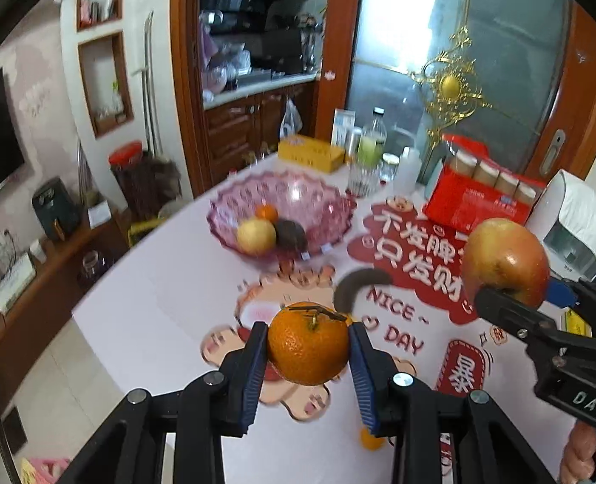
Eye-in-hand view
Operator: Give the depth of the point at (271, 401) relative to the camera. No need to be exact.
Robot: Around 0.31 m.
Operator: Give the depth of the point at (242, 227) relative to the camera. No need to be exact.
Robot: Around 0.44 m.
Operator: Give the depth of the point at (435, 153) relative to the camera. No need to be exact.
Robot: Around 0.69 m.
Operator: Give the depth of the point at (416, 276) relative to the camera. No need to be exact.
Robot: Around 0.48 m.
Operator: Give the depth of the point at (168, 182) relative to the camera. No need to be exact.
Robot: Around 1.48 m.
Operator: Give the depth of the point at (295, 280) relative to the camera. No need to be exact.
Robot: Around 0.46 m.
